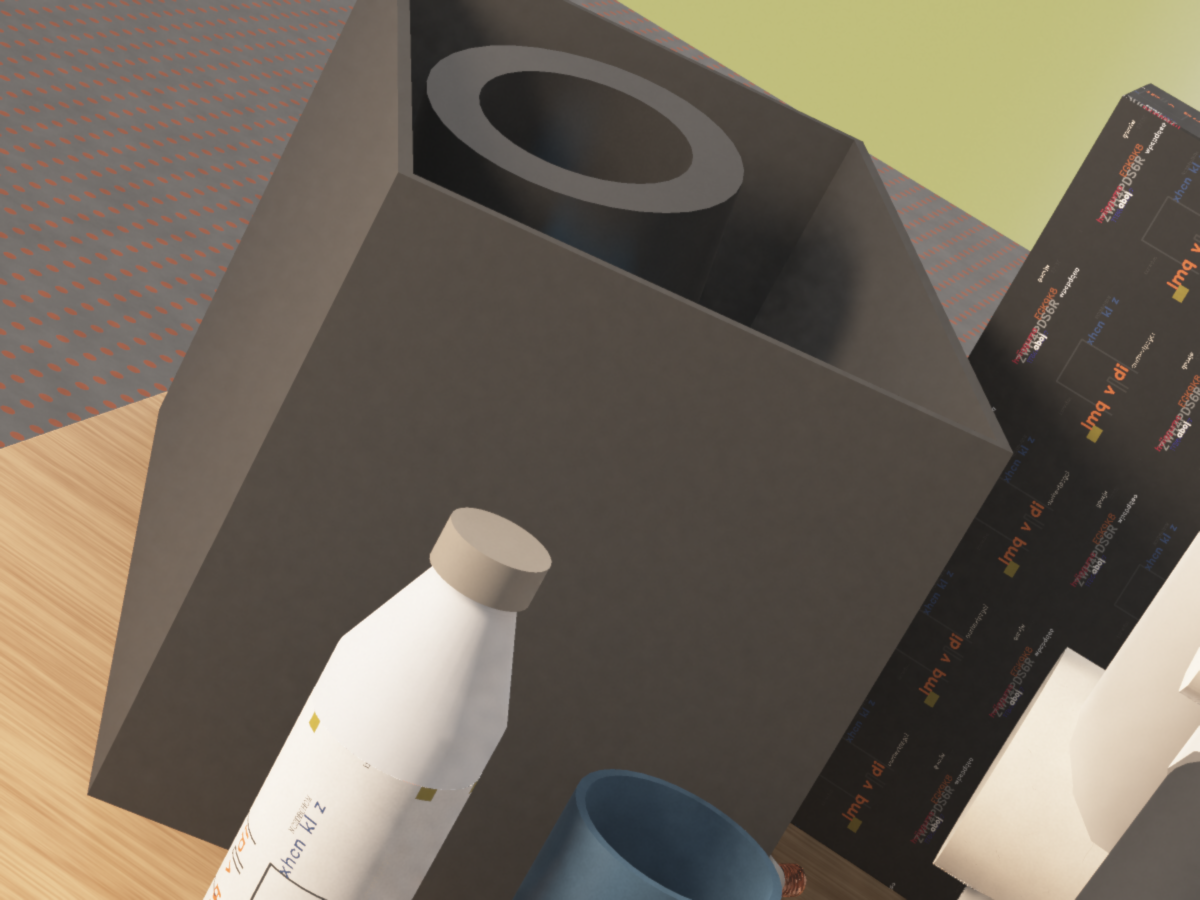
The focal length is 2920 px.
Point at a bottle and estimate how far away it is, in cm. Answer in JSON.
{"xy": [393, 729], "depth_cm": 77.4}
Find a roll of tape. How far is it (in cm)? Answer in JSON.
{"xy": [586, 140], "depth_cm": 103.5}
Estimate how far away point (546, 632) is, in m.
0.872
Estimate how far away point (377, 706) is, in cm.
77.4
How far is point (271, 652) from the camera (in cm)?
86.9
